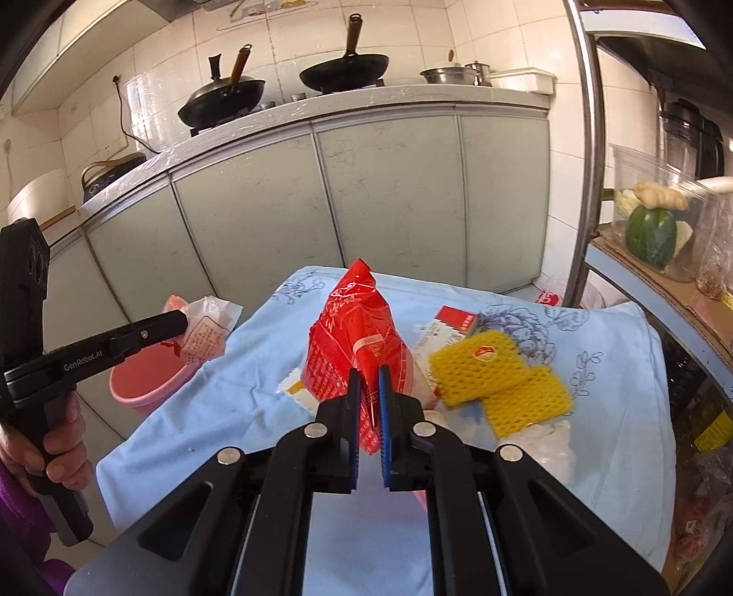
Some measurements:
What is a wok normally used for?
It is normally used for frying or stir-frying food.
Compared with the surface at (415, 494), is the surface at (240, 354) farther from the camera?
Yes.
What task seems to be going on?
Someone seems to be using hand-held grippers to clear packaging and other items off a cloth-covered surface, perhaps into a bin.
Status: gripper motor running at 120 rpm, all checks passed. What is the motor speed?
120 rpm
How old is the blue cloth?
I can't tell the cloth's age from the photo.
